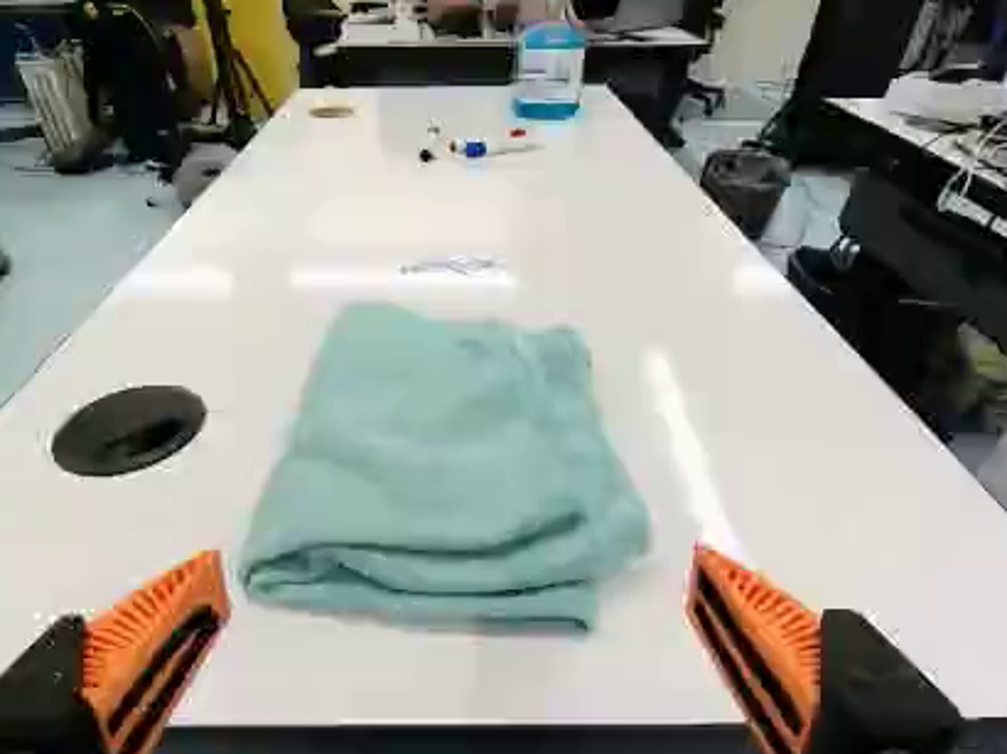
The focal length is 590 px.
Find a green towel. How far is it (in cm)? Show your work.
Location: (453, 462)
Edges: (285, 449), (640, 496)
Apparent span = √((640 - 285)² + (496 - 449)²) = 358 px
Actual span ≈ 17.6 cm
Distance = focal length × actual span / apparent span = 590 × 17.6 / 358 = 29.0 cm
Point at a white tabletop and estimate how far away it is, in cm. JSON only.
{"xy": [232, 671], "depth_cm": 21.0}
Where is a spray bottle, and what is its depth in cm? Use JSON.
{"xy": [551, 33], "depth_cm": 83.5}
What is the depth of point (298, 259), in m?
0.50
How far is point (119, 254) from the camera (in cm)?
243.2
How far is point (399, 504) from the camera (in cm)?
26.3
